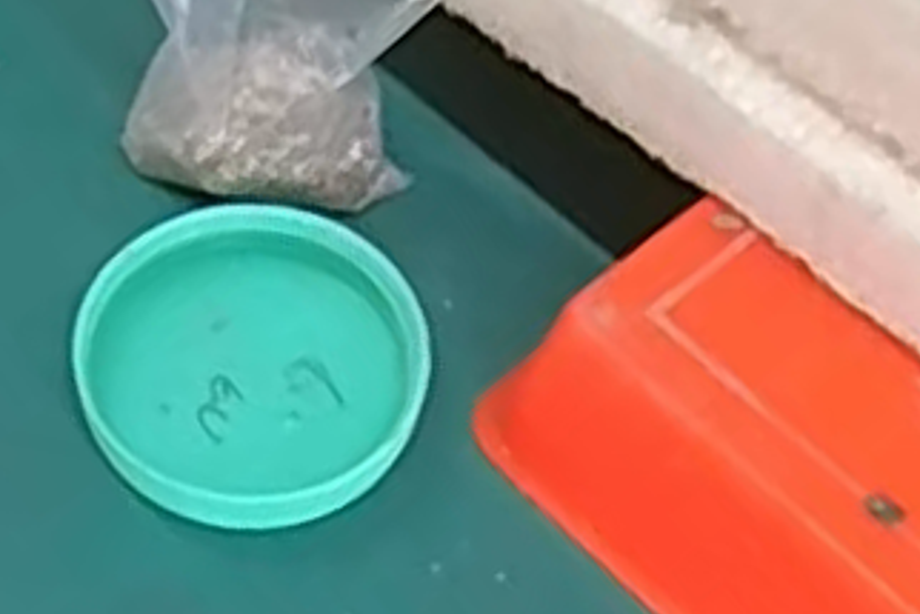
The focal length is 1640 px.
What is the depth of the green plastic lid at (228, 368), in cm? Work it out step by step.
Endpoints: (70, 368), (431, 368)
Actual size ≈ 7.1 cm
Apparent size = 431 - 70 = 361 px
Distance from the camera = focal length · actual size / apparent size = 1640 · 7.1 / 361 = 32.3 cm
